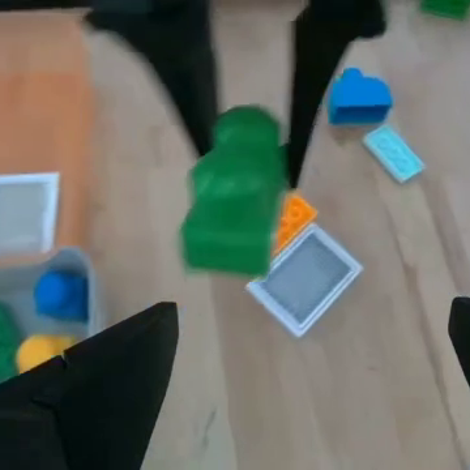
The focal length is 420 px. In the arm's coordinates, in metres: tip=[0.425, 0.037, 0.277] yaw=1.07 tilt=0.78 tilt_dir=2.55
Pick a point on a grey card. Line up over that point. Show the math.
Grey card: pixel (303, 280)
Where the gripper would land: (258, 397)
Error right in the image ≈ 0.039 m
Error up in the image ≈ 0.100 m
Image right, in the arm's axes = (cos(yaw), sin(yaw)) = (cos(1.07), sin(1.07)) = (0.480, 0.877)
Image up, in the arm's axes = (-sin(yaw), cos(yaw)) = (-0.877, 0.480)
Move = error right × image right + error up × image up = 0.039 × (0.480, 0.877) + 0.100 × (-0.877, 0.480) = (-0.069, 0.082) m
Target = tip + move = (0.425, 0.037) + (-0.069, 0.082) = (0.356, 0.119) m
Distance to move = √((-0.069)² + 0.082²) = 0.107 m
Already lined up (within 0.02 m)? 0.107 ≥ 0.02, so no
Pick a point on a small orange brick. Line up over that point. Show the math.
Small orange brick: pixel (293, 217)
Where the gripper would land: (258, 397)
Error right in the image ≈ 0.029 m
Error up in the image ≈ 0.159 m
Image right, in the arm's axes = (cos(yaw), sin(yaw)) = (cos(1.07), sin(1.07)) = (0.480, 0.877)
Image up, in the arm's axes = (-sin(yaw), cos(yaw)) = (-0.877, 0.480)
Move = error right × image right + error up × image up = 0.029 × (0.480, 0.877) + 0.159 × (-0.877, 0.480) = (-0.126, 0.102) m
Target = tip + move = (0.425, 0.037) + (-0.126, 0.102) = (0.299, 0.139) m
Distance to move = √((-0.126)² + 0.102²) = 0.162 m
Already lined up (within 0.02 m)? 0.162 ≥ 0.02, so no
